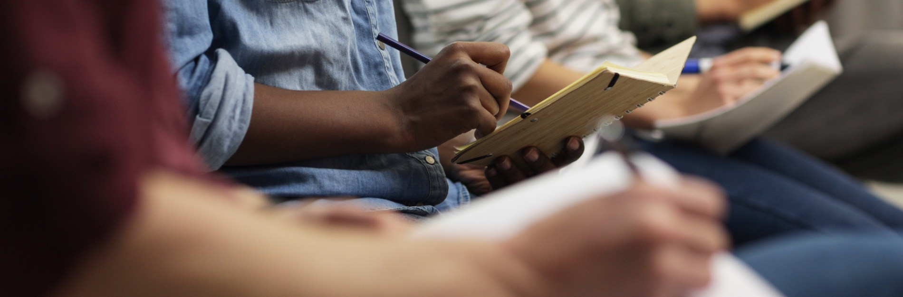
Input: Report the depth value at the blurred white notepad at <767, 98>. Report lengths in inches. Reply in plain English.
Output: The z-distance from the camera to the blurred white notepad at <767, 98> is 37.0 in.
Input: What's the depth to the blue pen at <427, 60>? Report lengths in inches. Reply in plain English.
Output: Looking through the camera, the blue pen at <427, 60> is about 28.6 in away.
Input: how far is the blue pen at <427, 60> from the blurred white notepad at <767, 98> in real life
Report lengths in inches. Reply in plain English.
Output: The segment joining the blurred white notepad at <767, 98> and the blue pen at <427, 60> has a length of 15.7 in.
